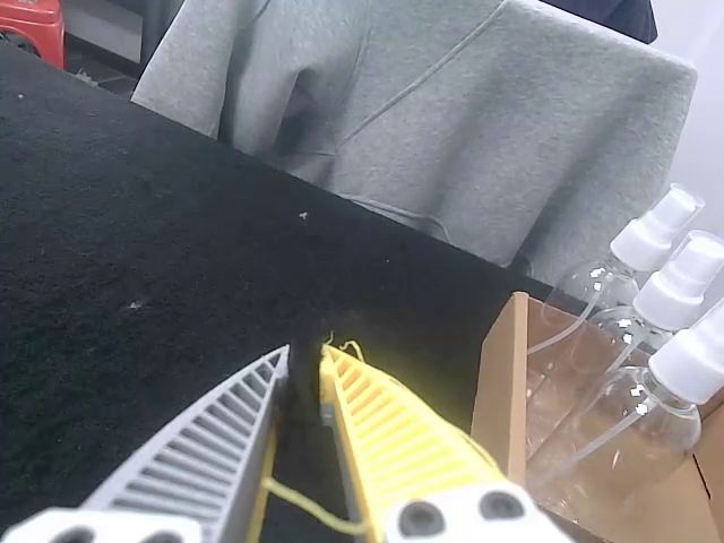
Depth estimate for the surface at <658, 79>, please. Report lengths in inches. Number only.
18
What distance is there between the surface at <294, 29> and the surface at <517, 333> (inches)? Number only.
15
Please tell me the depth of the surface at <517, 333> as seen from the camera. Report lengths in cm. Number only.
26
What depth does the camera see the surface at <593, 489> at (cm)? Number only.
28
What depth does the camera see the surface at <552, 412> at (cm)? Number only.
32
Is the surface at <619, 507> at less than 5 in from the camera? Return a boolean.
false
